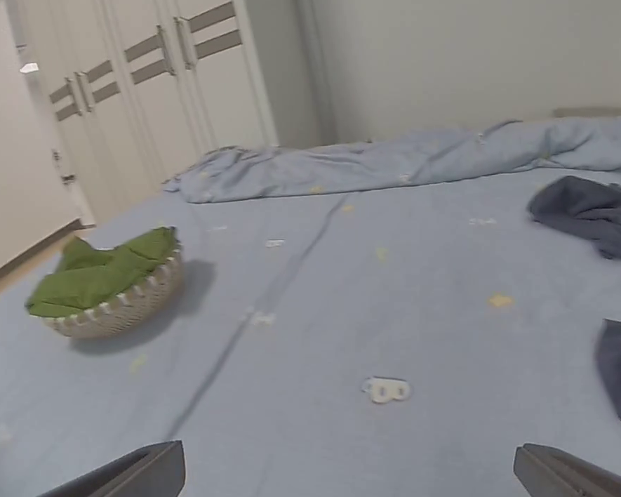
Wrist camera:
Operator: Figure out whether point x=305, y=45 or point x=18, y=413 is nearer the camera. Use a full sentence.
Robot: Comparing point x=18, y=413 with point x=305, y=45, the nearer to the camera is point x=18, y=413.
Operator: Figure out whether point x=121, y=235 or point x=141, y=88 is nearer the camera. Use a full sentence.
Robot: Comparing point x=141, y=88 with point x=121, y=235, the nearer to the camera is point x=121, y=235.
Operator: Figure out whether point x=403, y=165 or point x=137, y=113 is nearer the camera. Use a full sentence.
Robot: Comparing point x=137, y=113 with point x=403, y=165, the nearer to the camera is point x=403, y=165.
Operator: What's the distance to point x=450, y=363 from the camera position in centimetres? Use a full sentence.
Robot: The range from the camera to point x=450, y=363 is 35 centimetres.
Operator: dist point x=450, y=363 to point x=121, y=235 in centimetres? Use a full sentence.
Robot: The actual distance between point x=450, y=363 and point x=121, y=235 is close to 102 centimetres.
